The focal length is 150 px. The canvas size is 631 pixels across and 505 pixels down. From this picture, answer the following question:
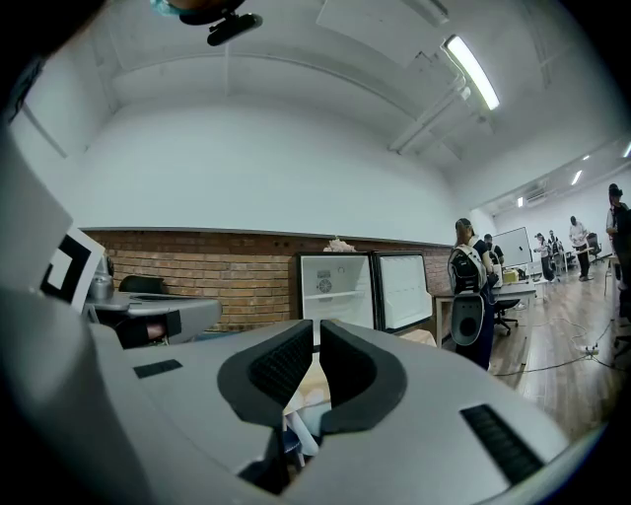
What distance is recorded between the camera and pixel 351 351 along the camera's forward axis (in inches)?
2.71

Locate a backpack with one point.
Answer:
(467, 287)

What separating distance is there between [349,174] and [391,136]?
1.38m

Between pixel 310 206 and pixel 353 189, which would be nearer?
pixel 310 206

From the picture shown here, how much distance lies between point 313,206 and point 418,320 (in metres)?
1.04

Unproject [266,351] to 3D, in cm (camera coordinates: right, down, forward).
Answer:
(-2.4, 4.9, 6.1)

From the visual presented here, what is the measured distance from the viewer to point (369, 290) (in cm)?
77.3

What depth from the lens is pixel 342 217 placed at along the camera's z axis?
1.19 m

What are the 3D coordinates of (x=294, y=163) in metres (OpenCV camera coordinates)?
(-0.188, -0.717, 1.141)

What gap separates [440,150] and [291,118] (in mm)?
2533

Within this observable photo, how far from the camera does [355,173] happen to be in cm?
136.3

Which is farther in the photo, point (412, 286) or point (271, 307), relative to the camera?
point (271, 307)

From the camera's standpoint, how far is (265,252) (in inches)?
41.57

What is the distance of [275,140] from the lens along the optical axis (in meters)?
1.13

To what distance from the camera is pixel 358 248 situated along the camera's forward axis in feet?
4.25

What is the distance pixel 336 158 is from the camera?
1321mm

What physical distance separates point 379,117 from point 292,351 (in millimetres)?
2532

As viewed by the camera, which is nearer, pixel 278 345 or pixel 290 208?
pixel 278 345
